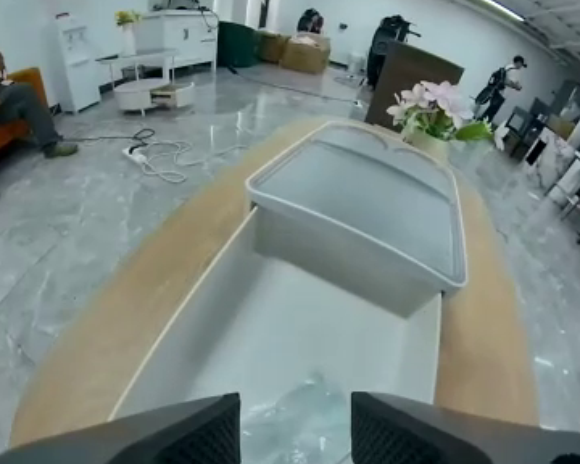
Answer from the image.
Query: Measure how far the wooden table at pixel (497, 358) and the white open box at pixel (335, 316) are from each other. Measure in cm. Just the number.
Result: 21.8
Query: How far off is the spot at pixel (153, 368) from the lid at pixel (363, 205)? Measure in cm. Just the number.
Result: 21.0
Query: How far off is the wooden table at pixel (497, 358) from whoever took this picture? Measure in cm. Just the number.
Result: 21.2
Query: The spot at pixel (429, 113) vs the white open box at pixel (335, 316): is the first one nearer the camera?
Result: no
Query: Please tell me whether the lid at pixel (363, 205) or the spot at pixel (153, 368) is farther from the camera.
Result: lid at pixel (363, 205)
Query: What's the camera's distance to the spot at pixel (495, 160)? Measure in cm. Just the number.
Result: 287.3
